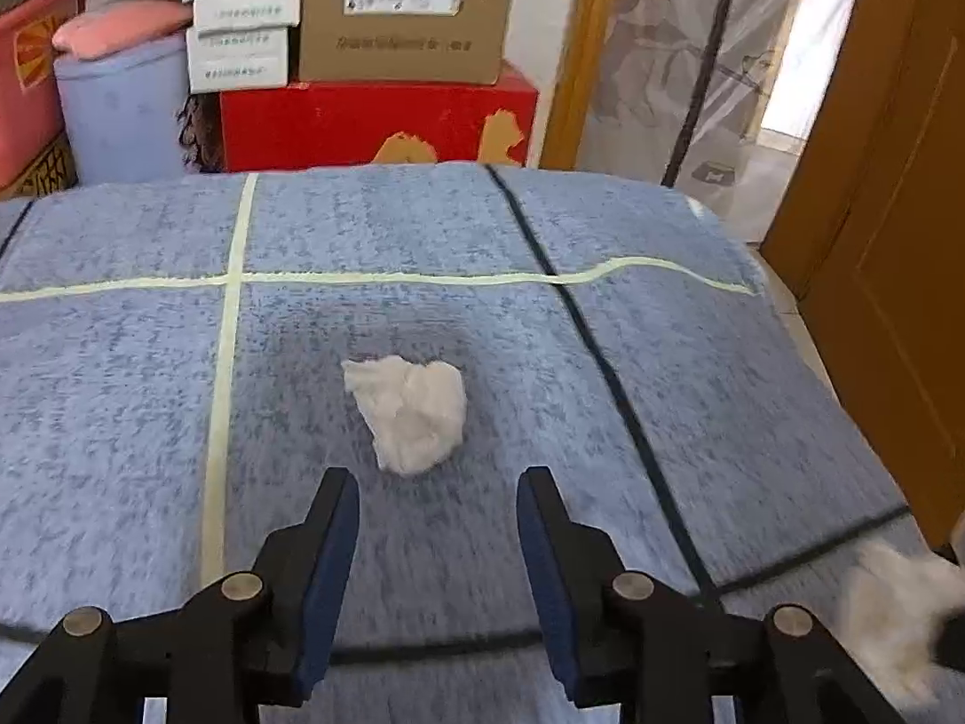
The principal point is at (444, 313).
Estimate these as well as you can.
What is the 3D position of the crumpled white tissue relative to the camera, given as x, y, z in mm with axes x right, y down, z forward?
-9, 24, 172
